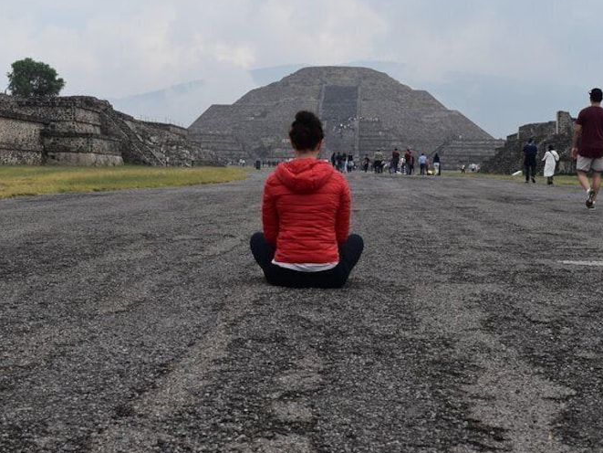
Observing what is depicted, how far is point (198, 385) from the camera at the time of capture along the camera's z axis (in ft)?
9.62

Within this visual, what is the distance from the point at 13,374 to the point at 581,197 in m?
14.3

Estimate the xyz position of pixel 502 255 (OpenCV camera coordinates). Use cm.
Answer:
(176, 25, 659)

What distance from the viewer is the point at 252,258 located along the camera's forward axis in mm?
6298

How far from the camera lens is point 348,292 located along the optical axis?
480cm

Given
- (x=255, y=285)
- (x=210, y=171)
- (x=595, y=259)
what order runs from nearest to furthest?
(x=255, y=285) → (x=595, y=259) → (x=210, y=171)

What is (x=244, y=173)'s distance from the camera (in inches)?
1225

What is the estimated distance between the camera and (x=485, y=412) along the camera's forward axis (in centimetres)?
271

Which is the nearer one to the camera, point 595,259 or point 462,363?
point 462,363

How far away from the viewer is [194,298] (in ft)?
15.1

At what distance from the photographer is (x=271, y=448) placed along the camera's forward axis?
236 cm

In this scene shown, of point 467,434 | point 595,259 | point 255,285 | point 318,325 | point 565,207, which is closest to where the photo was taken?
point 467,434

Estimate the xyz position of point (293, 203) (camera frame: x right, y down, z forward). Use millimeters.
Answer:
(-55, -154, 4924)

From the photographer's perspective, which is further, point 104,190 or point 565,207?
point 104,190

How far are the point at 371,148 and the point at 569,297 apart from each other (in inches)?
2295

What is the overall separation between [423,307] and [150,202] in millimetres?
9214

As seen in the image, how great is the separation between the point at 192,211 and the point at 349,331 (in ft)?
24.9

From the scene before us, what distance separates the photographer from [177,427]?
2.51 metres

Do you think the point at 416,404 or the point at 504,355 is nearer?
the point at 416,404

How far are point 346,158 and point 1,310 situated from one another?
41639 millimetres

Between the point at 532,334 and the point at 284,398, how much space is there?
5.19 ft

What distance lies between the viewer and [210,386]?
2928mm

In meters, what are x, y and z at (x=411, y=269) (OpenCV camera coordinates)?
(0.84, 0.33, 5.71)
